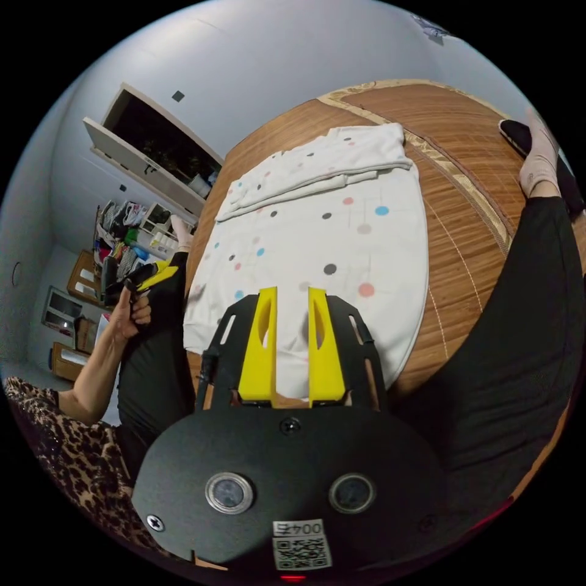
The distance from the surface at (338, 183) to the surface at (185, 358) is 21.7 inches.
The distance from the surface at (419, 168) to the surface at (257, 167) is 21.1 inches.
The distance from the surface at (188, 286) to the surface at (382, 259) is 21.1 inches.
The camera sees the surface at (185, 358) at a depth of 15.1 inches.
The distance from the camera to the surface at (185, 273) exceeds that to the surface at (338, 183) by 9.7 inches.
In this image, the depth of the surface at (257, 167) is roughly 20.4 inches.
